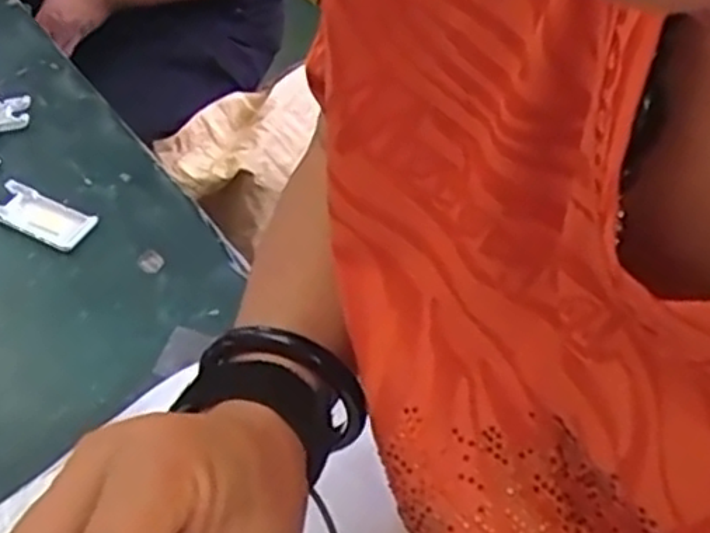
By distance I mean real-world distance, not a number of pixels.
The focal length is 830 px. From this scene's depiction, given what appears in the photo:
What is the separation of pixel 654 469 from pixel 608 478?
16 millimetres

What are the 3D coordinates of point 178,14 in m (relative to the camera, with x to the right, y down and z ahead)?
(-0.253, -0.362, 1.153)

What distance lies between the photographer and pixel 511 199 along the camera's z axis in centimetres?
25.3

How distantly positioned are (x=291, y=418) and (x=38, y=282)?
44.0 cm

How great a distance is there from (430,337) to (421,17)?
105mm

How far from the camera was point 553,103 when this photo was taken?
0.233m

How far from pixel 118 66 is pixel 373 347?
942 millimetres

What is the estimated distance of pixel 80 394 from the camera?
596 mm

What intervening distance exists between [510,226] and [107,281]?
0.488 m

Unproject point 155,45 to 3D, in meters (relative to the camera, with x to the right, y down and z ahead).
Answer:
(-0.283, -0.312, 1.135)

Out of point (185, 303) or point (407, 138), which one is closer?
point (407, 138)

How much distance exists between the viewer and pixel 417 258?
0.935 feet

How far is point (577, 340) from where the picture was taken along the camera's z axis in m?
0.241

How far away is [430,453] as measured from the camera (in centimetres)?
27.9

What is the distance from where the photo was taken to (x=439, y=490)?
0.276m

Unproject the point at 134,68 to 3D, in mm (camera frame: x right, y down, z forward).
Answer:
(-308, -277, 1121)

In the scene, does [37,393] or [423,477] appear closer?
[423,477]

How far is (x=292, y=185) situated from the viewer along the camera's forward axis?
16.80 inches

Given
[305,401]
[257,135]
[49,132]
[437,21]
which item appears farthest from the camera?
[257,135]

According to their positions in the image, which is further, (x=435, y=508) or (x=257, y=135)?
(x=257, y=135)

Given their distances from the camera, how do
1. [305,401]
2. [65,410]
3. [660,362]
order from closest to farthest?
[660,362] < [305,401] < [65,410]

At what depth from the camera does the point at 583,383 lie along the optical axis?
9.63 inches

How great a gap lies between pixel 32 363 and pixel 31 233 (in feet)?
0.448
